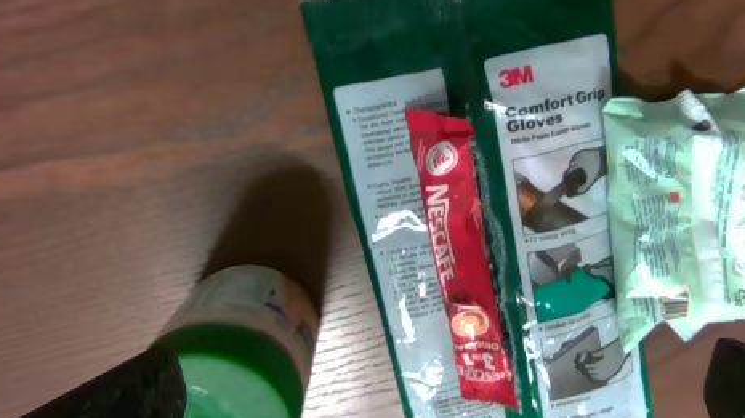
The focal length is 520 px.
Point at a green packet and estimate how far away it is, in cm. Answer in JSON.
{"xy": [683, 140], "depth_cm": 23.9}
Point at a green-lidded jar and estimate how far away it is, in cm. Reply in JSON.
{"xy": [241, 330], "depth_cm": 19.4}
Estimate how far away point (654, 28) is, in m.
0.248
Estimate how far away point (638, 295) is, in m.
0.251
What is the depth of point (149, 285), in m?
0.259
